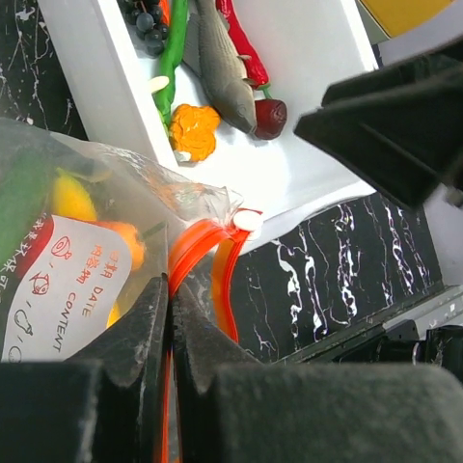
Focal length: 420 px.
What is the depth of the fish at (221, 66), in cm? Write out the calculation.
Real size ≈ 5.7 cm
Endpoints: (200, 80), (240, 56)
Apparent size = √((240 − 200)² + (80 − 56)²) = 47 px
Distance from the camera = focal length × real size ÷ apparent size = 420 × 5.7 ÷ 47 = 50.9 cm
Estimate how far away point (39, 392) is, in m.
0.036
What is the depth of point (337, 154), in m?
0.227
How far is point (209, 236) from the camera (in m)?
0.141
